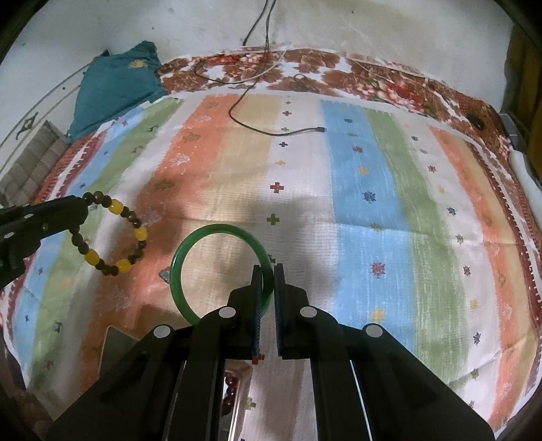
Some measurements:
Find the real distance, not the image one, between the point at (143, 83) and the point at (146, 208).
Approximately 574 mm
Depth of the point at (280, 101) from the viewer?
Approximately 467 mm
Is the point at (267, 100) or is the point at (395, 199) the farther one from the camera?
The point at (267, 100)
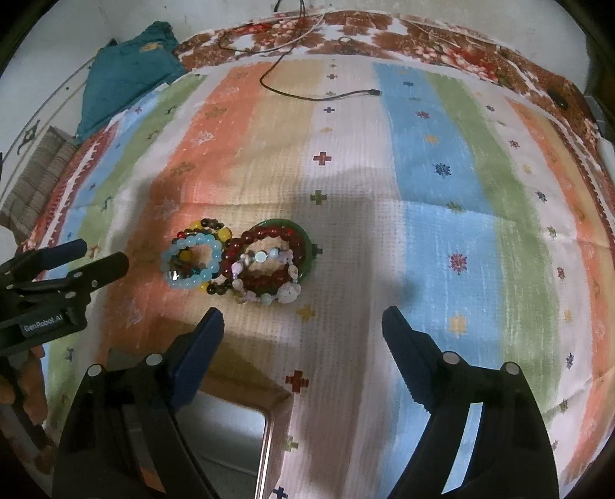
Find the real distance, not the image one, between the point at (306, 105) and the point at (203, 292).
Approximately 293 mm
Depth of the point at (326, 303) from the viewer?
Approximately 192 mm
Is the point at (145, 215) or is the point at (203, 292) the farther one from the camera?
The point at (145, 215)
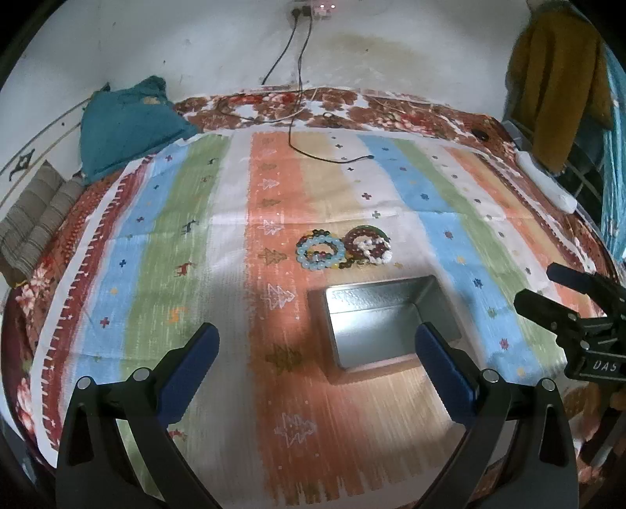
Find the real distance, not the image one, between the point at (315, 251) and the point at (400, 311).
Approximately 152 mm
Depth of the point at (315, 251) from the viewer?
Approximately 360 mm
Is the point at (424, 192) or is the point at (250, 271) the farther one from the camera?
The point at (424, 192)
